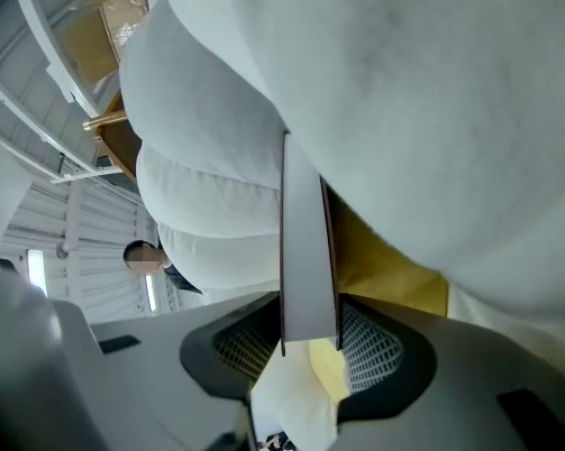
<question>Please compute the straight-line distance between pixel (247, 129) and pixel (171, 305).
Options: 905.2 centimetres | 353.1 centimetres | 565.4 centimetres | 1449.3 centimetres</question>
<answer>565.4 centimetres</answer>
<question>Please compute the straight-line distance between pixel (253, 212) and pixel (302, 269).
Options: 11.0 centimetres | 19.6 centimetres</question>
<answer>19.6 centimetres</answer>
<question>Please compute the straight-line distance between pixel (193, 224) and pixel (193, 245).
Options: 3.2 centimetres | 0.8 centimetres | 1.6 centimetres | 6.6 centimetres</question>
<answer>6.6 centimetres</answer>
